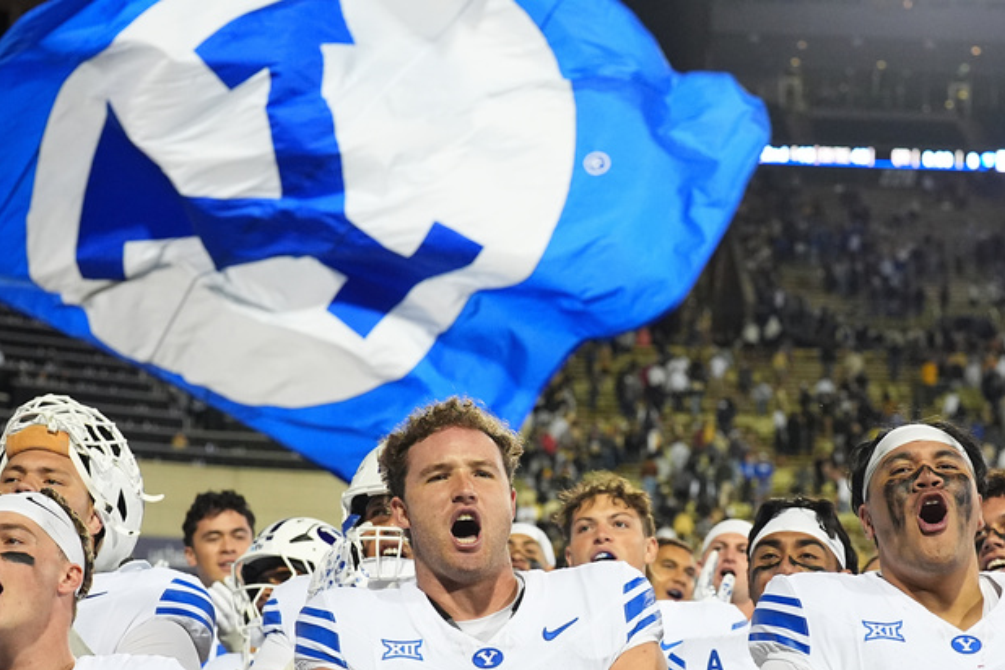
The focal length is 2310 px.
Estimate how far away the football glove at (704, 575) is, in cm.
620.0
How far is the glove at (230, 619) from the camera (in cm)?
530.0
